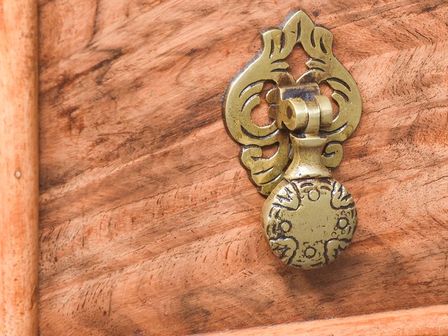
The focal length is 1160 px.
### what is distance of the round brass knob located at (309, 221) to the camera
Its depth is about 361 millimeters.

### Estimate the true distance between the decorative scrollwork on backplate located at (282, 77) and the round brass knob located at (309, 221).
~46 millimeters

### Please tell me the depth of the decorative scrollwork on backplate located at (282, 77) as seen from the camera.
Maybe 366 millimeters.

